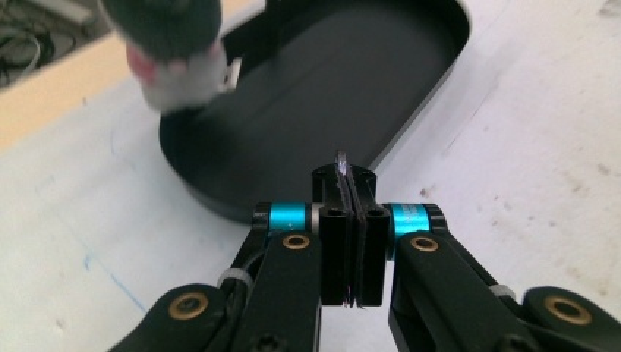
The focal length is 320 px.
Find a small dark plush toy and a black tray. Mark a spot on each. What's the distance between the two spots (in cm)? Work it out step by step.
Small dark plush toy: at (169, 28), depth ≈ 14.4 cm
Black tray: at (347, 60), depth ≈ 28.5 cm
Difference in the image plane ≈ 10.4 cm
Depth difference = 28.5 − 14.4 = 14.1 cm
Distance = √(difference in the image plane² + depth difference²) = √(10.4² + 14.1²) = 17.5 cm
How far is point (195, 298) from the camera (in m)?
0.058
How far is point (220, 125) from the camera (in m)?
0.241
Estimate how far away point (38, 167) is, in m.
0.218
